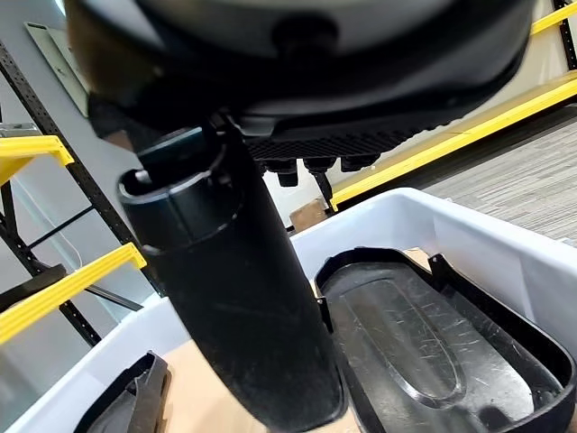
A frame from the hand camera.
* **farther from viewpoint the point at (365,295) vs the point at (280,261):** The point at (365,295)
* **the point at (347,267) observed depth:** 32.9 cm
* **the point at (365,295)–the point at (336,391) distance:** 19.7 cm
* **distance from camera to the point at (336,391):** 8.9 cm
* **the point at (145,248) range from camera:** 6.2 cm
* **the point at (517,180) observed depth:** 107.9 cm
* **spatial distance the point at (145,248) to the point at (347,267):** 29.0 cm
